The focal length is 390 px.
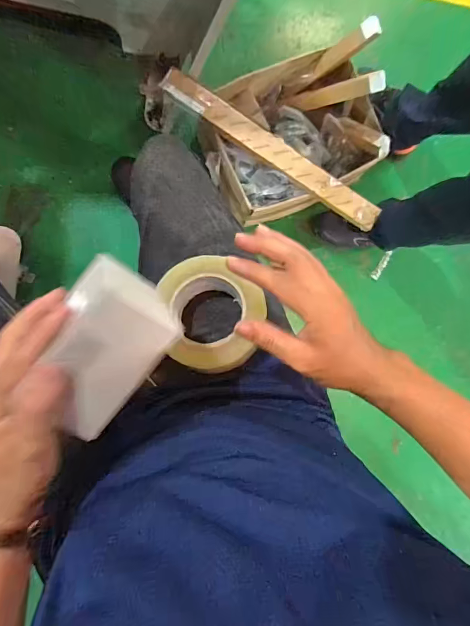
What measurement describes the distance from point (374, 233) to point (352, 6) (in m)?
0.742

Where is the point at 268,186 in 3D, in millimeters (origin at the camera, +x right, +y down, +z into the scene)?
(86, -325, 1004)

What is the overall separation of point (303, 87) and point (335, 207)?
1.232ft

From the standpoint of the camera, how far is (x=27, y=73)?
1.133 m

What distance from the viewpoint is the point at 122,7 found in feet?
3.304

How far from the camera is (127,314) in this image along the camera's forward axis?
0.919 ft

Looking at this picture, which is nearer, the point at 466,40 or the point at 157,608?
the point at 157,608

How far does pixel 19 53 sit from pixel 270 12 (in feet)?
2.462

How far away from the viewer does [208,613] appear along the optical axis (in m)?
0.210

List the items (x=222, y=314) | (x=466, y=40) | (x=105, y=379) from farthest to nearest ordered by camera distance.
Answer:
(x=466, y=40) > (x=222, y=314) > (x=105, y=379)

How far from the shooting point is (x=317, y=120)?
3.727 ft

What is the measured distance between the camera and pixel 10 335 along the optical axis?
30.9 centimetres

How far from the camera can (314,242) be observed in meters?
1.211

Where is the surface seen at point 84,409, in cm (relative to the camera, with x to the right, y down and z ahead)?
(-11.3, 7.3, 29.4)

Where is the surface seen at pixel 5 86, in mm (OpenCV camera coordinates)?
(-662, -654, 1132)

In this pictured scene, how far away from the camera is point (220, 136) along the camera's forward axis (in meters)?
0.992

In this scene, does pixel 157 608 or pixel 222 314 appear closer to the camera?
pixel 157 608

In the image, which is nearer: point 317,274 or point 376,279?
point 317,274

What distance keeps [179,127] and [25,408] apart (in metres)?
1.031

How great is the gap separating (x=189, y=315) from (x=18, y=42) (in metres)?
1.125

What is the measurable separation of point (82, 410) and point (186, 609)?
14.8cm

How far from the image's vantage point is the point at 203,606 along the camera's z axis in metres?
0.214

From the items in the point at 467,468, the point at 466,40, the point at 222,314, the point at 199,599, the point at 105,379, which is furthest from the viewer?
the point at 466,40
